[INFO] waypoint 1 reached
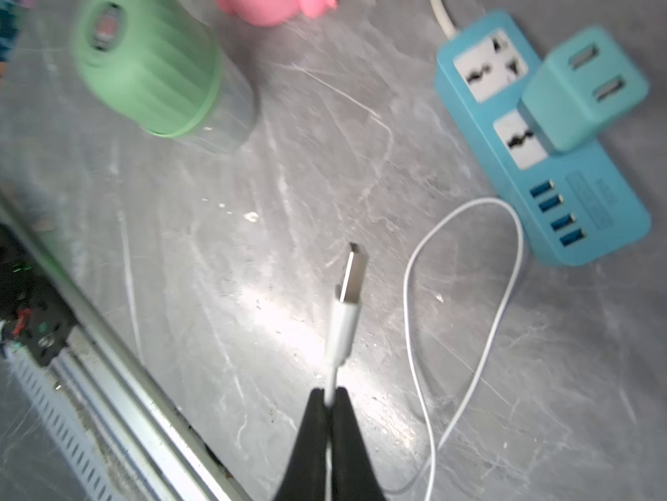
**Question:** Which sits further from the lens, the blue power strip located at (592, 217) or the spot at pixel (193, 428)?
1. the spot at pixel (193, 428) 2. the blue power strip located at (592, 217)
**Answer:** 1.

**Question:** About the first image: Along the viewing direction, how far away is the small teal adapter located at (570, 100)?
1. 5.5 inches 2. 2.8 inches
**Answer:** 1.

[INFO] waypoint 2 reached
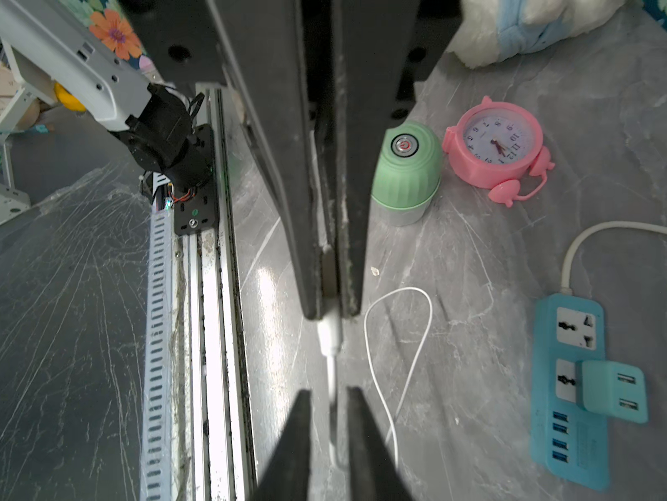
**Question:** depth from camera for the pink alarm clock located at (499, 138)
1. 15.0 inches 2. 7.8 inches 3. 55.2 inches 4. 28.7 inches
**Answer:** 1.

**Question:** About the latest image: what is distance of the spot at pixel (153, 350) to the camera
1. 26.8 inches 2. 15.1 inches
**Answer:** 2.

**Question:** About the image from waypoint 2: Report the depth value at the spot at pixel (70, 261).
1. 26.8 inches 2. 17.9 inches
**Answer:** 2.

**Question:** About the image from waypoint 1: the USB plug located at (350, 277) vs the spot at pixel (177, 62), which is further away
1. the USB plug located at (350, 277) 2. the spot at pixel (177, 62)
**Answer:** 2.

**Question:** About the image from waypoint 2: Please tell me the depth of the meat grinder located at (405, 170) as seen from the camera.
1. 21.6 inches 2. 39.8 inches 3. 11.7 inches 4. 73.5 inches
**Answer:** 3.

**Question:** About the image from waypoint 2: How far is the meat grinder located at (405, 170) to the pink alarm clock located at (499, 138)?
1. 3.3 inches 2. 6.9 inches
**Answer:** 2.

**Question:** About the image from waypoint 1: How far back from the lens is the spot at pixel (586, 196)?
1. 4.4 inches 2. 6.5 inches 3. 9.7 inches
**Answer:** 2.

